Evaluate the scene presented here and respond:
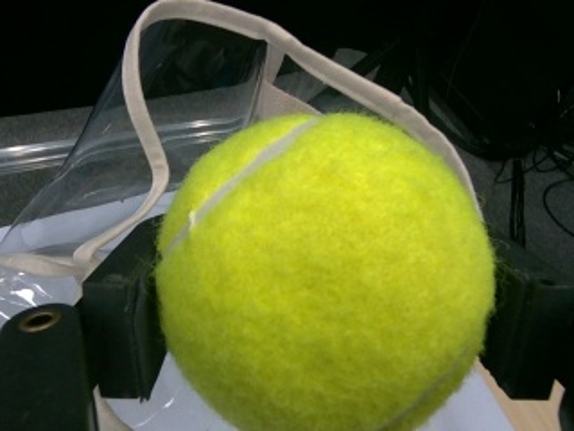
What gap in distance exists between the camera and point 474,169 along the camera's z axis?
4.703 ft

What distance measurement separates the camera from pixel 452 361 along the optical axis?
2.60 inches

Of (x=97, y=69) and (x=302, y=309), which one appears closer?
(x=302, y=309)

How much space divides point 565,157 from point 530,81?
442 millimetres

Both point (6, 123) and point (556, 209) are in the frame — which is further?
point (556, 209)

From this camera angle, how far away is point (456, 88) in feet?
4.904

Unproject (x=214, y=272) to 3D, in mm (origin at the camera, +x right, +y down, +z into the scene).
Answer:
(-12, 9, 65)

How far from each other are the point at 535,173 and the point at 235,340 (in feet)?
5.564

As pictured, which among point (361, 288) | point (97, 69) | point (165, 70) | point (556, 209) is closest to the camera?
point (361, 288)

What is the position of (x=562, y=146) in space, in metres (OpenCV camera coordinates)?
(1.098, -0.276, 1.573)

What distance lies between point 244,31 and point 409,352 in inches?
7.43

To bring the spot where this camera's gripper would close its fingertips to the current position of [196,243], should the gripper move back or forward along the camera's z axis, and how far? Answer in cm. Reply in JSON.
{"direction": "back", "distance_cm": 4.5}

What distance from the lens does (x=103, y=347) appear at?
69mm

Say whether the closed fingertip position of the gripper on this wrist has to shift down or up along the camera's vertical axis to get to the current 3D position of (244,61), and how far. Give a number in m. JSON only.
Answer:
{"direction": "up", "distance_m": 0.093}

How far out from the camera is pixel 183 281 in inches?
2.69

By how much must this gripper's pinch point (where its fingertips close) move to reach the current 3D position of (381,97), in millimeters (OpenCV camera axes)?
(41, -65, 84)

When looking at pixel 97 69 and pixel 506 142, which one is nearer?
pixel 97 69

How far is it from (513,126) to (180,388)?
147.0 cm

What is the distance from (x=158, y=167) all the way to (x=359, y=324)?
0.167 metres

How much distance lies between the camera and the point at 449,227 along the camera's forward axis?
0.066m

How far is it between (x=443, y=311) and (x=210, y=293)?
38 mm

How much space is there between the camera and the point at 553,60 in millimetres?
1195

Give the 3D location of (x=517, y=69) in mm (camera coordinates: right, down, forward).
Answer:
(752, -478, 1283)

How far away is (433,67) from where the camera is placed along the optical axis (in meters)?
1.344

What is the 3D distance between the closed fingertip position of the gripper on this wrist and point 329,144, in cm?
4.9

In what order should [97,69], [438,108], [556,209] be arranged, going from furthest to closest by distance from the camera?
1. [438,108]
2. [556,209]
3. [97,69]

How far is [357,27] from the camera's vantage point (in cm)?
131.6
